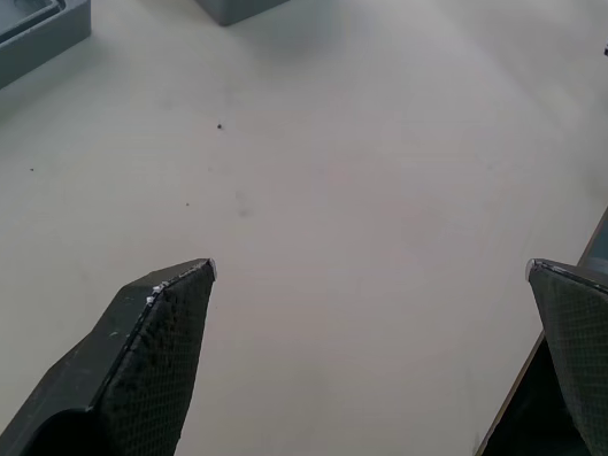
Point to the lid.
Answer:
(12, 20)

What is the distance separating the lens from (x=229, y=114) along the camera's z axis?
19.8 centimetres

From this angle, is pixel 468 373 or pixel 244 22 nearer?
pixel 468 373

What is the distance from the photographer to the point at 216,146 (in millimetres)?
188

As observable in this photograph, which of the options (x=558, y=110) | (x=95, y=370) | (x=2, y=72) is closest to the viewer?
(x=95, y=370)

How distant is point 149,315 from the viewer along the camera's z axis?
0.070 meters

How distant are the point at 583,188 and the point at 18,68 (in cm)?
29.0

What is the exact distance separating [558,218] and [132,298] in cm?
23.9

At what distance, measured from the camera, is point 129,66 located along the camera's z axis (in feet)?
0.623

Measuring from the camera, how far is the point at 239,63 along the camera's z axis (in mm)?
213

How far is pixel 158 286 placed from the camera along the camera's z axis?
0.248 ft

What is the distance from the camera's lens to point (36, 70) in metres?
0.173

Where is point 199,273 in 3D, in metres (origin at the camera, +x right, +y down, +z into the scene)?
(-0.021, 0.009, 0.093)

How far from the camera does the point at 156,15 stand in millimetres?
207

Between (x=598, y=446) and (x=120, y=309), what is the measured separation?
0.083 m

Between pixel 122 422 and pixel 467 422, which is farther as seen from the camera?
pixel 467 422

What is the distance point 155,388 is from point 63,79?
150mm

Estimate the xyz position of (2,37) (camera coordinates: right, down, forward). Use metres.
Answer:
(-0.101, -0.064, 0.157)
